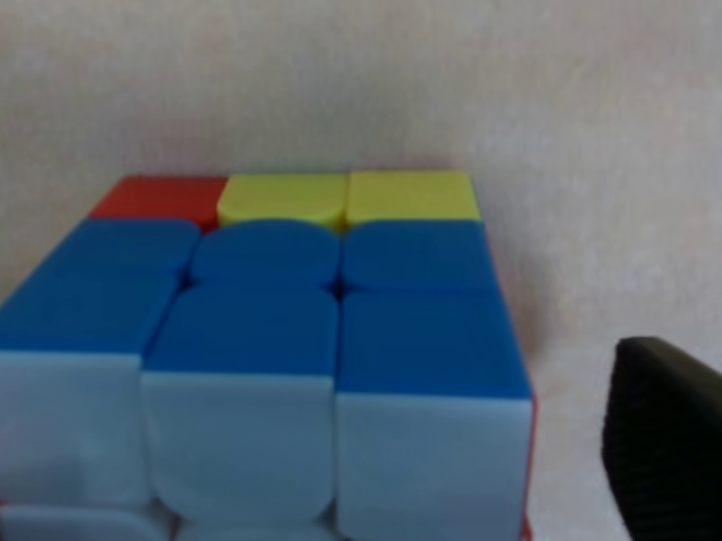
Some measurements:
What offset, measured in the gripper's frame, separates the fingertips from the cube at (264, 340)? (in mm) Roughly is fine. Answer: 7 left, 26 up and 17 back
